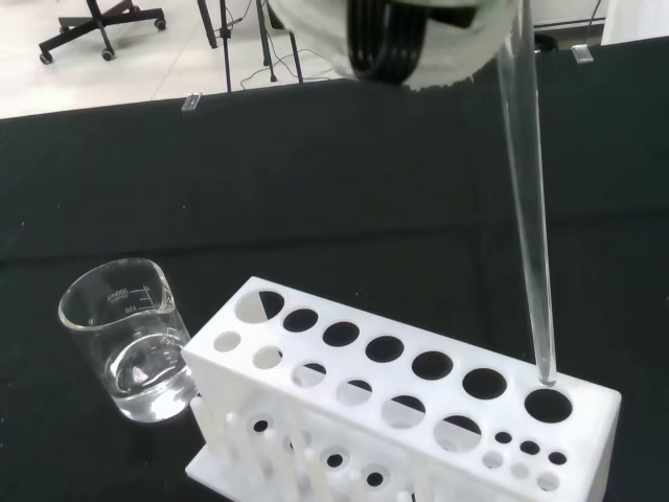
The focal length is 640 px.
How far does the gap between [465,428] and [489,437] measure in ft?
0.36

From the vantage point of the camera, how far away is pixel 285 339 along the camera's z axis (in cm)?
37.0

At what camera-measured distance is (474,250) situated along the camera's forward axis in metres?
0.54

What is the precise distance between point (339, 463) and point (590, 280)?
0.790ft

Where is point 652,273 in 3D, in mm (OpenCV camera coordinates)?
(239, 16, 489)

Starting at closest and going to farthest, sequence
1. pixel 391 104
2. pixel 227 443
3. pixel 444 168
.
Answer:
pixel 227 443
pixel 444 168
pixel 391 104

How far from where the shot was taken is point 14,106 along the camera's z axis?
296.2 cm

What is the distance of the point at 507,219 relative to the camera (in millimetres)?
566

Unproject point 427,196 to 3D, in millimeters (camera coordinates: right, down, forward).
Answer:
(86, -54, 613)

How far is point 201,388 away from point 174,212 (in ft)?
0.98

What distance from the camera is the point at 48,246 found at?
0.65 meters

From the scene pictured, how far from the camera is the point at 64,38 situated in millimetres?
3393

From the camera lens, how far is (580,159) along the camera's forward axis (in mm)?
619

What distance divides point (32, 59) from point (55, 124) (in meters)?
2.95

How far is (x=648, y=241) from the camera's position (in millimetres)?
517

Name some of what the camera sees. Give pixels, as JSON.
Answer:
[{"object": "rack", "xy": [418, 413]}]

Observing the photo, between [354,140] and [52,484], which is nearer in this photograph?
[52,484]

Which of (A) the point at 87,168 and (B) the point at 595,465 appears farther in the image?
(A) the point at 87,168
